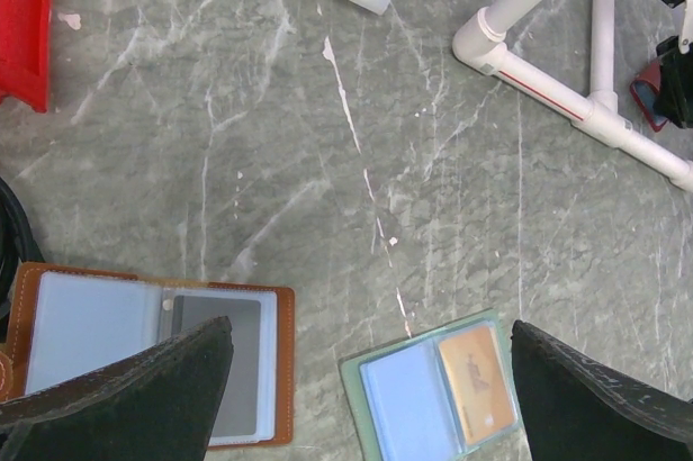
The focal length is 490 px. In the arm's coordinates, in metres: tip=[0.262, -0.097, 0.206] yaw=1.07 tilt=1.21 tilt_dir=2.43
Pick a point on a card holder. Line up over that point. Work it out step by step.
Card holder: pixel (431, 396)
Spot straight below the gripper: (228, 367)
Offset right in the picture: about 0.152 m
Offset up in the picture: about -0.015 m
Picture right, in the arm's axes = (cos(yaw), sin(yaw)) = (cos(1.07), sin(1.07)) = (0.480, 0.877)
Picture up, in the arm's axes = (-sin(yaw), cos(yaw)) = (-0.877, 0.480)
Move = offset right * picture right + offset up * picture up = 0.152 * (0.480, 0.877) + (-0.015) * (-0.877, 0.480) = (0.086, 0.126) m
New position = tip + move = (0.262, -0.097) + (0.086, 0.126) = (0.348, 0.029) m
Distance to move = sqrt(0.086^2 + 0.126^2) = 0.153 m
Lined up before the move (within 0.02 m)? 0.153 >= 0.02, so no
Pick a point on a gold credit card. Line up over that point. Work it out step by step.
Gold credit card: pixel (468, 349)
Spot straight below the gripper: (228, 367)
Offset right in the picture: about 0.189 m
Offset up in the picture: about 0.024 m
Picture right, in the arm's axes = (cos(yaw), sin(yaw)) = (cos(1.07), sin(1.07)) = (0.480, 0.877)
Picture up, in the arm's axes = (-sin(yaw), cos(yaw)) = (-0.877, 0.480)
Move = offset right * picture right + offset up * picture up = 0.189 * (0.480, 0.877) + 0.024 * (-0.877, 0.480) = (0.070, 0.177) m
New position = tip + move = (0.262, -0.097) + (0.070, 0.177) = (0.332, 0.080) m
Distance to move = sqrt(0.070^2 + 0.177^2) = 0.190 m
Lined up before the move (within 0.02 m)? 0.190 >= 0.02, so no
